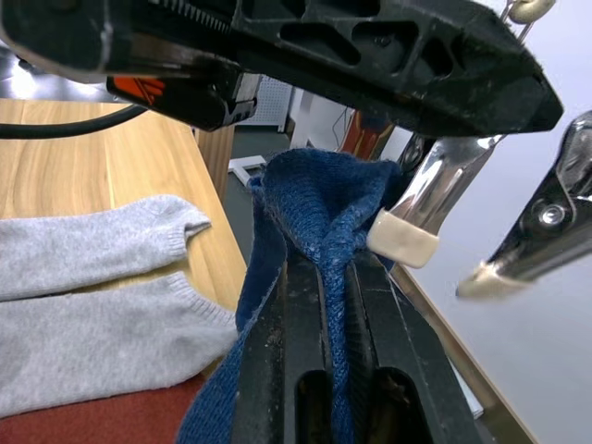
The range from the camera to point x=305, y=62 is 0.07 metres.
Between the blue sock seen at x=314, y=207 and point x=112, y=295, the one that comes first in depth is the blue sock seen at x=314, y=207.
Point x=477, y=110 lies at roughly 0.07 metres from the camera.
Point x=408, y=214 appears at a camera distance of 0.09 metres.
